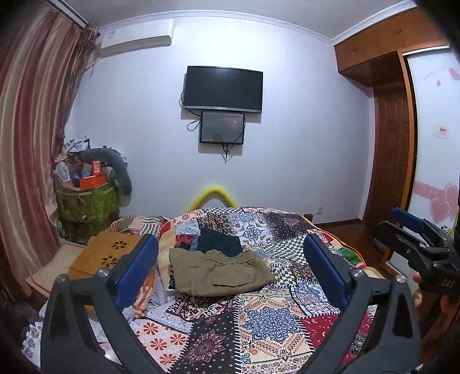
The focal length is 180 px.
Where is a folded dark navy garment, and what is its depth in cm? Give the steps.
Position in the image: (219, 243)
Opposite edges: (197, 238), (242, 248)
Apparent size = √((242 − 197)² + (248 − 238)²) = 46 px
Actual size ≈ 19.2 cm
Distance from the camera = focal length × actual size / apparent size = 180 × 19.2 / 46 = 75.1 cm
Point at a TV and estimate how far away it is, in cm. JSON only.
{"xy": [222, 89], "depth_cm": 144.5}
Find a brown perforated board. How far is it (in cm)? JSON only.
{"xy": [107, 252], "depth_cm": 61.5}
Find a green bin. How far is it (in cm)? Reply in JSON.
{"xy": [86, 207], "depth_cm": 110.0}
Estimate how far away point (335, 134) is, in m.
1.773
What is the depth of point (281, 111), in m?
1.629
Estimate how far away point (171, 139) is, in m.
1.553
